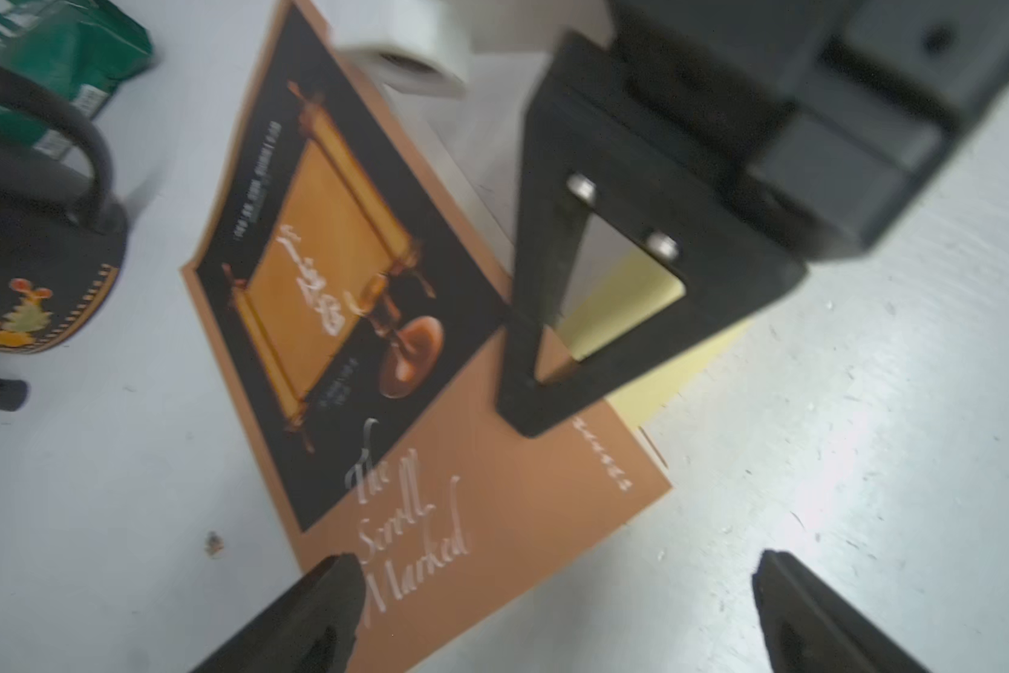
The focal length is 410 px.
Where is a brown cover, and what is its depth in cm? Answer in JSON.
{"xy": [460, 508], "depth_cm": 13.3}
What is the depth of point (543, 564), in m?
0.121
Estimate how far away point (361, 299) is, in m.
0.151
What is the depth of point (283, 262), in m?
0.176
